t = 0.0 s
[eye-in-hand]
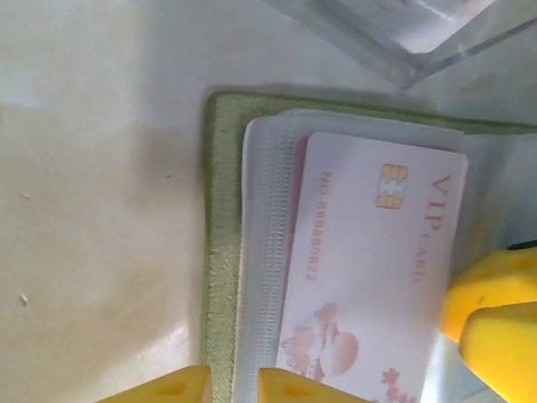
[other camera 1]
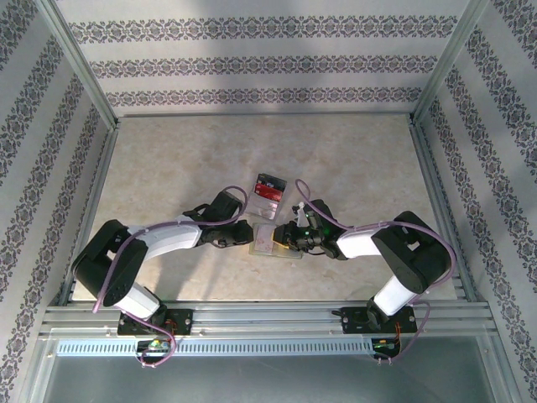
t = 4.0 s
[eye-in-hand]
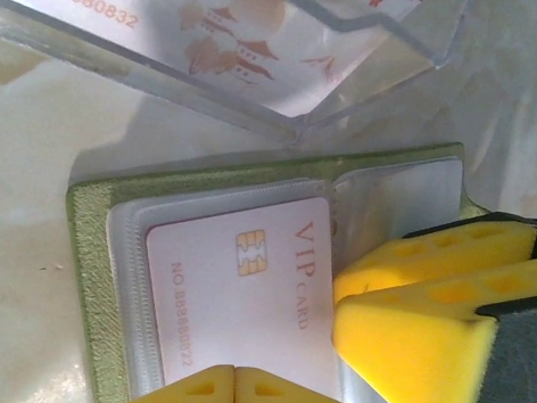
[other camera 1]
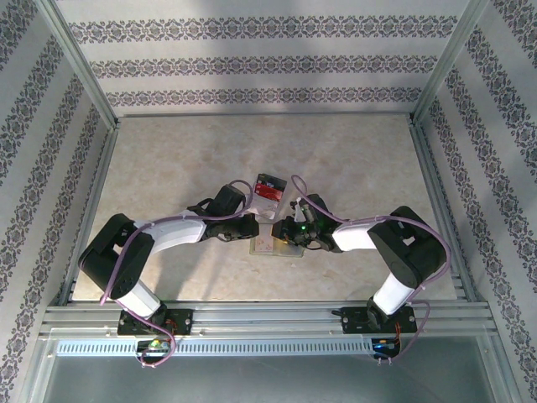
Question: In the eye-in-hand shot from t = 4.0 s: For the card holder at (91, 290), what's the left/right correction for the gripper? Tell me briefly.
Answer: My estimate is 3.4 centimeters left.

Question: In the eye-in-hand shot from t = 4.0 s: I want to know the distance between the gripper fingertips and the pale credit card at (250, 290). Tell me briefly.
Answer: 3.0 centimeters, roughly.

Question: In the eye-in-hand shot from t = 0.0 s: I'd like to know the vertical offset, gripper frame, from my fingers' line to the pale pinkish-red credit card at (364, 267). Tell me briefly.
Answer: About 1.1 centimeters up.

